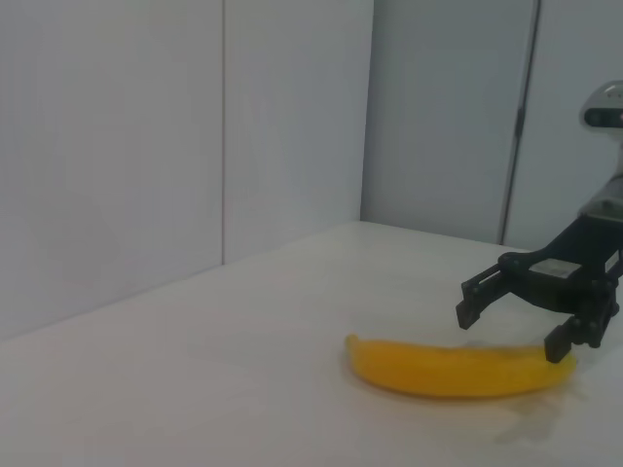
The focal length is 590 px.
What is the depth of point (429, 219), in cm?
95.9
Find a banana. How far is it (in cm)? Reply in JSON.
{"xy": [437, 372], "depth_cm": 44.8}
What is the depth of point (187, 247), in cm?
67.1
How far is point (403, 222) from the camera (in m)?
0.987
